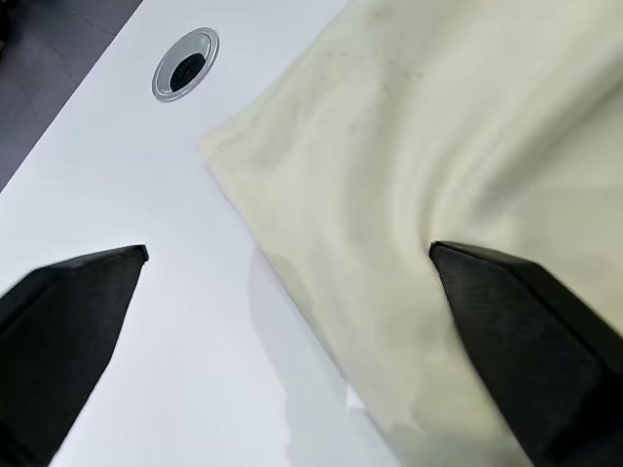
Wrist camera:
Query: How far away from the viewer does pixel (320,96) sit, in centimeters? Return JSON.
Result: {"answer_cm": 14.7}
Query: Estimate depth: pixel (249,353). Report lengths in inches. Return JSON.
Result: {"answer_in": 5.2}
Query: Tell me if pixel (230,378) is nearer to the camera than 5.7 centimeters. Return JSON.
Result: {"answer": false}
